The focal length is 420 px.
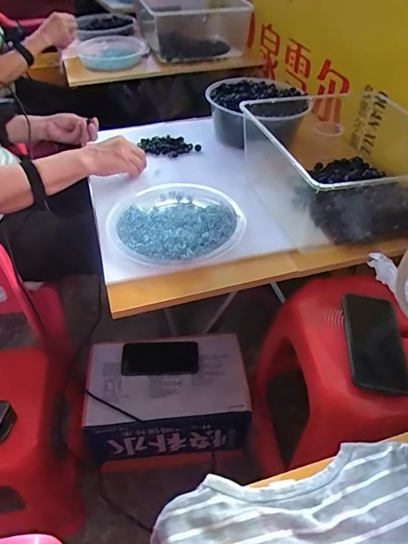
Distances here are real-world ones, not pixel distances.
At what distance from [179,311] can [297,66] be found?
73.3 centimetres

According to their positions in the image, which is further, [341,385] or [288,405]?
[288,405]

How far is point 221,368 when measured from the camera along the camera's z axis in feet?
2.931

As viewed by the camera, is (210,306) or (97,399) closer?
(97,399)

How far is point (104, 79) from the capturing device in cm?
114.0

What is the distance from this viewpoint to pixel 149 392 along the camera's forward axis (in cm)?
84.9

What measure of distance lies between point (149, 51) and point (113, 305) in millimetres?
953

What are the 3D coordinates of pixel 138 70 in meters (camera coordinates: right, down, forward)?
(-0.187, -0.577, 1.192)

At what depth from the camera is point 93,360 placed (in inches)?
34.87

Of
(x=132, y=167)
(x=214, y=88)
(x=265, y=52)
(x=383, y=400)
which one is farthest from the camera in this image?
(x=265, y=52)

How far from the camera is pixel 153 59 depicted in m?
1.274

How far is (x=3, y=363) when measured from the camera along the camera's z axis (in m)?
0.821

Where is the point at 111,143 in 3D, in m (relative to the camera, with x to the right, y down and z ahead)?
(-0.173, -0.241, 0.783)

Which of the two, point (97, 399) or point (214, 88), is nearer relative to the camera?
point (97, 399)

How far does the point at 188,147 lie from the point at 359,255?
17.09 inches

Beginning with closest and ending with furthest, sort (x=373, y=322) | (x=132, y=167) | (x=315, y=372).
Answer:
(x=315, y=372), (x=373, y=322), (x=132, y=167)

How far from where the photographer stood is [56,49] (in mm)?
1335

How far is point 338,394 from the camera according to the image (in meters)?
0.576

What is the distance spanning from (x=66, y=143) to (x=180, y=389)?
23.71 inches

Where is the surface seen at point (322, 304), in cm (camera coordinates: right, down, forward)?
(19.5, 5.4, 68.4)

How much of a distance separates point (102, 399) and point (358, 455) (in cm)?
55.8

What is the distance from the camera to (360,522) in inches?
14.33

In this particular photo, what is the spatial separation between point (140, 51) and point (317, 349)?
0.991 m
